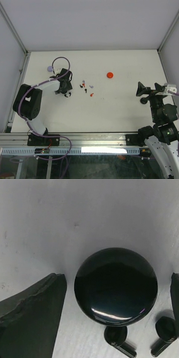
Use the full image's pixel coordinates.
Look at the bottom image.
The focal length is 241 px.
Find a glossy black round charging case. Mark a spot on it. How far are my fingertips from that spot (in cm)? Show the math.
Where the fingertips would meet: pixel (116, 278), depth ≈ 14.9 cm
Glossy black round charging case: pixel (116, 287), depth ≈ 13.5 cm
Ahead = object depth - fingertip depth = 13.5 - 14.9 = -1.4 cm
Right of the fingertips ≈ 0.0 cm
Down from the fingertips ≈ 0.3 cm
Total distance = sqrt(ahead^2 + right^2 + down^2) = sqrt((-1.4)^2 + 0.0^2 + 0.3^2) = 1.4 cm
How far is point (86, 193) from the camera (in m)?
0.137
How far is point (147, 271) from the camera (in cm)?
13.4
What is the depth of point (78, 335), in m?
0.167
